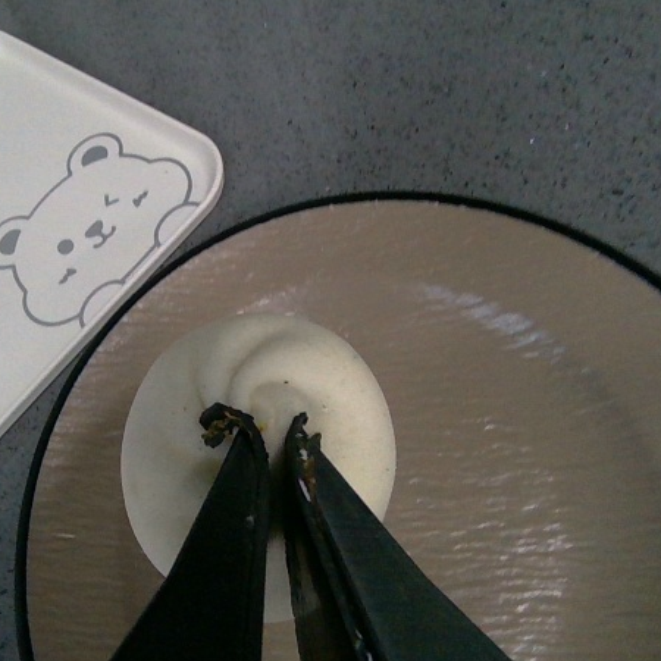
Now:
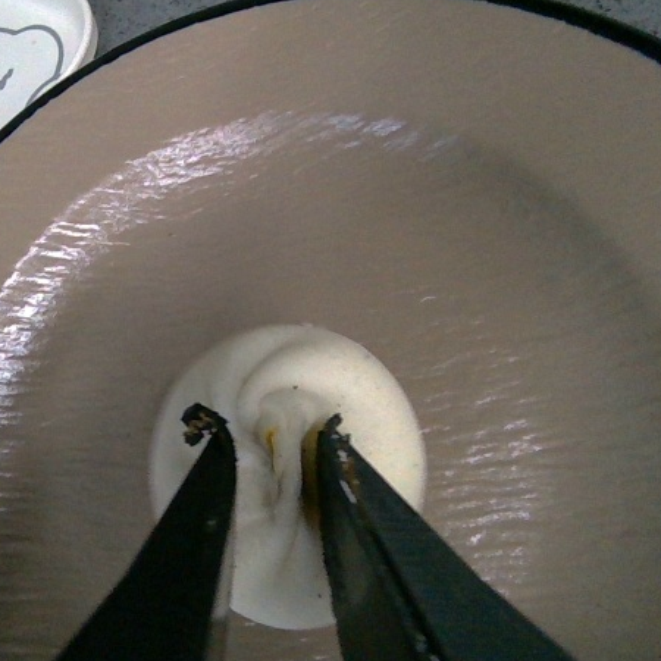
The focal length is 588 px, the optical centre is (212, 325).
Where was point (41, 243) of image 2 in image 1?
hidden
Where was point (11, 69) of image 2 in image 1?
[145, 191]
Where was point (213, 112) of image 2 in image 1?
[334, 268]
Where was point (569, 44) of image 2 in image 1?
[600, 269]
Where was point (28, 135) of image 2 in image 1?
[192, 269]
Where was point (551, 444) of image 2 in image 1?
[578, 544]
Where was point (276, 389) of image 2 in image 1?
moved
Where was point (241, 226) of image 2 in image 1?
hidden
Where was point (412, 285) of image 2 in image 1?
[478, 416]
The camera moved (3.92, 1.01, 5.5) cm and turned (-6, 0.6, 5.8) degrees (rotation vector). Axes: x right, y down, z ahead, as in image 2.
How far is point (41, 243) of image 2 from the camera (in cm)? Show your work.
Match in image 1: hidden, so can't triangulate
Estimated depth ≈ 17.0 cm
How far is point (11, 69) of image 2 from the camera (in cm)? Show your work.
Match in image 1: (145, 191)
Lens distortion: small
With the camera's turn undone = (145, 191) rotated by (6, -0.6, -5.8) degrees = (120, 132)
Parallax in x = 120 − 11 = 109 px
Pixels from centre = 120 − 212 = -92 px
Depth = (focal length × move right − pixels from centre × move ahead) / parallax = (588 × 3.92 − (-92) × 5.5) / 109 = (2304.96 − (-506)) / 109 = 2810.96 / 109 = 25.8 cm
